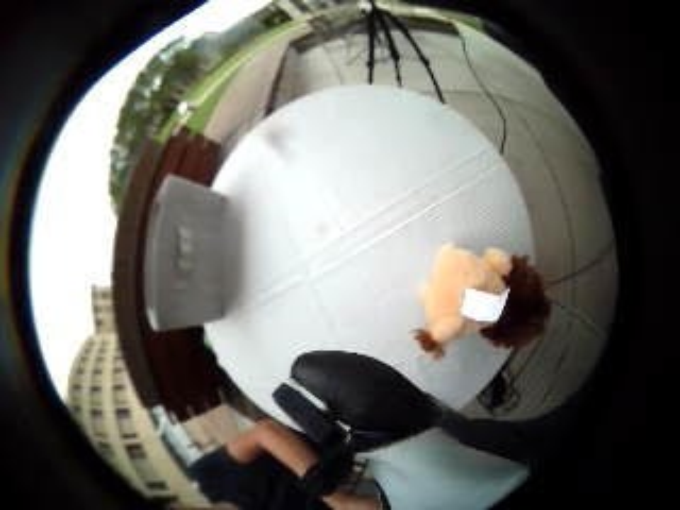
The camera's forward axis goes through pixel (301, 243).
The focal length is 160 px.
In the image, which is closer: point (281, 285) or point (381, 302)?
point (381, 302)

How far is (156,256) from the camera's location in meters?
0.261

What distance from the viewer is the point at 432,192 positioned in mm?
150

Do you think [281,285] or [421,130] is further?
[281,285]

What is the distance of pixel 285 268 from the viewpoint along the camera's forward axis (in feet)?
0.850

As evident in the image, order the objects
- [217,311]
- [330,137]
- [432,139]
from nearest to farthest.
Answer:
[432,139] < [330,137] < [217,311]

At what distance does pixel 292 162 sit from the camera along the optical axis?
274 mm

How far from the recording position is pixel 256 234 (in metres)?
0.303

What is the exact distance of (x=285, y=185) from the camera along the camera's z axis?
0.901 ft

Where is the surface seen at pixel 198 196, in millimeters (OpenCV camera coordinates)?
(-247, -114, 344)

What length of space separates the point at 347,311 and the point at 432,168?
8.05 inches

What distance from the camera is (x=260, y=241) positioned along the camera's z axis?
0.296m

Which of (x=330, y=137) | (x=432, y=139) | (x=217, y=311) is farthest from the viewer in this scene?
(x=217, y=311)

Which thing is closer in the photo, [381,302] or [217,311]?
[381,302]

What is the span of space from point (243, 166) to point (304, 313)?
1.144 ft

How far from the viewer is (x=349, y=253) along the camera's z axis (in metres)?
0.204

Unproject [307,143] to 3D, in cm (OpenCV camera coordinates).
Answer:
(0.9, -17.7, 26.1)

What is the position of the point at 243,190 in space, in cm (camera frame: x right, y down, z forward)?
(-13.1, -12.1, 34.5)

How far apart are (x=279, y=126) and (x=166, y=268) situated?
38.8 centimetres

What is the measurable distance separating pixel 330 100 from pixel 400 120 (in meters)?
0.148

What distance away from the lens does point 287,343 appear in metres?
0.250

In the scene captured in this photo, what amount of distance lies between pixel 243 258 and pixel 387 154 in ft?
0.993

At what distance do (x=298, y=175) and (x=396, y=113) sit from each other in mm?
182
